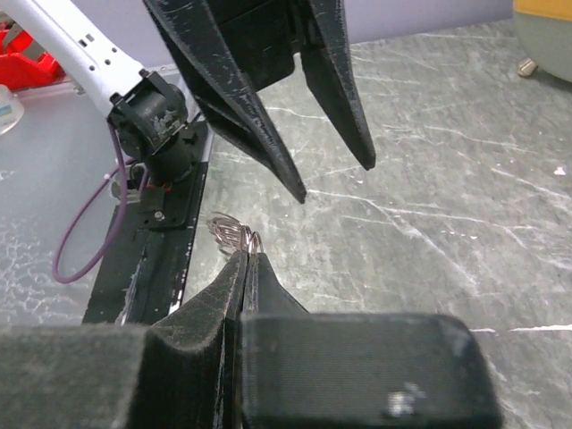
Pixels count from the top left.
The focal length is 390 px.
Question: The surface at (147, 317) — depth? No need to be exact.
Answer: 43 cm

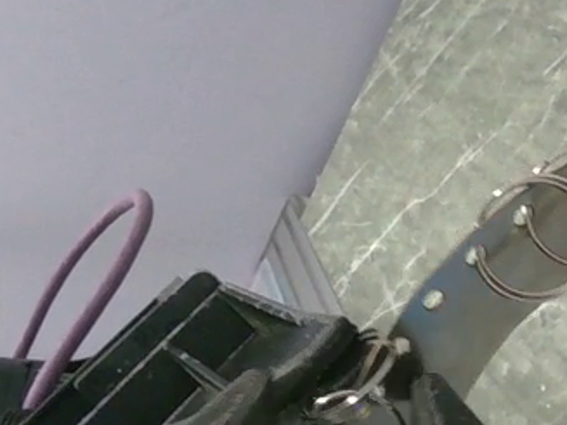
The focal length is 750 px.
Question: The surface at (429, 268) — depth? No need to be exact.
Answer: 53 cm

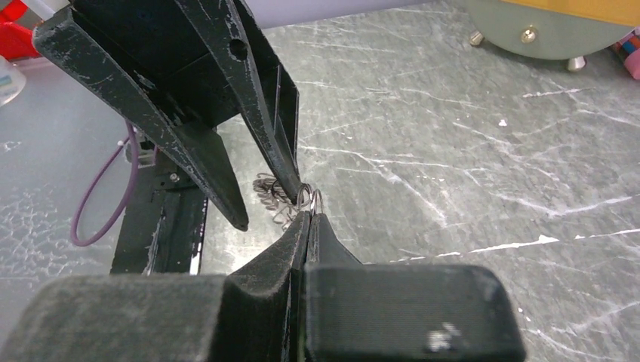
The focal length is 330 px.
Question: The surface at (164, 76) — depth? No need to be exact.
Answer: 18 cm

